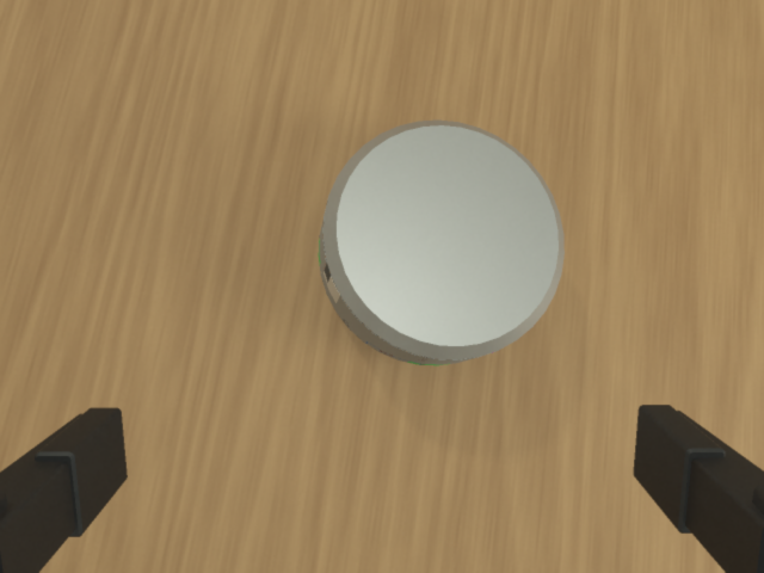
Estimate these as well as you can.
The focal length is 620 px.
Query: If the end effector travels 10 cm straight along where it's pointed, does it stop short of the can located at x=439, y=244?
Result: no
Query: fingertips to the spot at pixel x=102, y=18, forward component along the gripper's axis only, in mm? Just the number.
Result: 134
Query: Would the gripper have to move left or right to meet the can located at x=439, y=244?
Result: right
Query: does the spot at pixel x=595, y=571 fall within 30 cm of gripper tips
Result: yes
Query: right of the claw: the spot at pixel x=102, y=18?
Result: no
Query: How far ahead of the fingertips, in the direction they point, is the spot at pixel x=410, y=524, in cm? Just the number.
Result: 7.8
